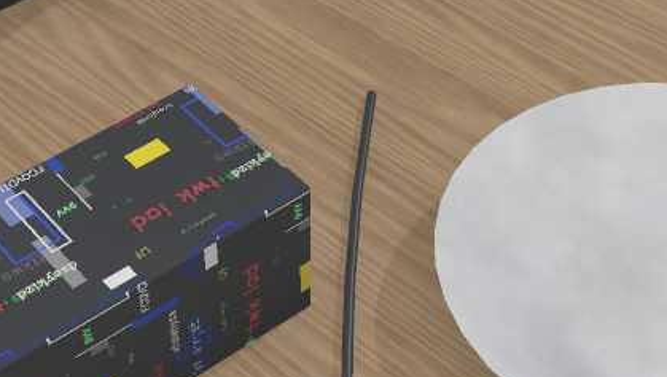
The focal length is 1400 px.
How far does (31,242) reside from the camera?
485 mm

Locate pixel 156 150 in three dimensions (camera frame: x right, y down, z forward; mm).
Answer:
(-66, -14, 518)

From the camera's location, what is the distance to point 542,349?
0.530 meters

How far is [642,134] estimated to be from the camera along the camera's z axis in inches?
23.91

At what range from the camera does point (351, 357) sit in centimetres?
53.3

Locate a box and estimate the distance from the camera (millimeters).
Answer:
[8, 330], 458 millimeters

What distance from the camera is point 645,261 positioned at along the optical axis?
569mm

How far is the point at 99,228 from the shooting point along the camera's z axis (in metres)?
0.490

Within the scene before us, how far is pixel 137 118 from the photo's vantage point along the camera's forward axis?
53.0cm

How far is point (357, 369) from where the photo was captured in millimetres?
534

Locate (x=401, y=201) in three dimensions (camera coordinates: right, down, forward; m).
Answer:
(0.029, 0.005, 0.596)
